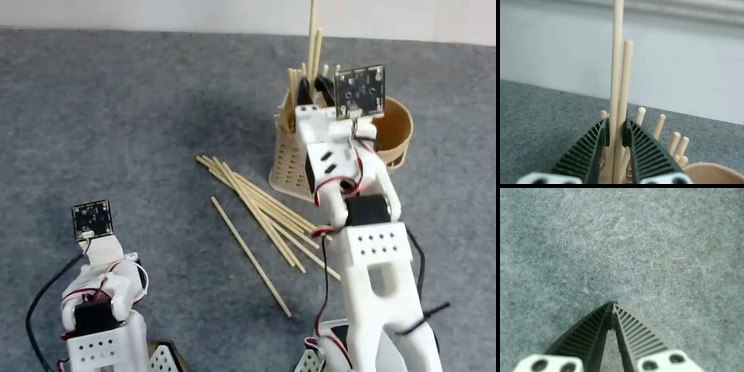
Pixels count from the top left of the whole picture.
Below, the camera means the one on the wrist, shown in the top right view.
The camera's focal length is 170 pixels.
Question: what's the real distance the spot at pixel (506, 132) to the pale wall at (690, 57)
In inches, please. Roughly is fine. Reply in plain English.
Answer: The actual distance between the spot at pixel (506, 132) and the pale wall at (690, 57) is close to 16 inches.

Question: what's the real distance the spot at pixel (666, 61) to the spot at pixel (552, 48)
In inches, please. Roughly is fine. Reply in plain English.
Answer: The actual distance between the spot at pixel (666, 61) and the spot at pixel (552, 48) is close to 11 inches.

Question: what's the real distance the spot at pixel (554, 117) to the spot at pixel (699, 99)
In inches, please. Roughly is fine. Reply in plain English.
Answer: The actual distance between the spot at pixel (554, 117) and the spot at pixel (699, 99) is close to 14 inches.

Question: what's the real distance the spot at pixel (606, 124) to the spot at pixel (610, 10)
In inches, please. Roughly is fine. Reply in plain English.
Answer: The actual distance between the spot at pixel (606, 124) and the spot at pixel (610, 10) is close to 11 inches.

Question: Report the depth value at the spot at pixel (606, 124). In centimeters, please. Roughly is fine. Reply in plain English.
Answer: The distance from the camera to the spot at pixel (606, 124) is 12 centimeters.

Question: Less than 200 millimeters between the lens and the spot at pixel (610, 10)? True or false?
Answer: false

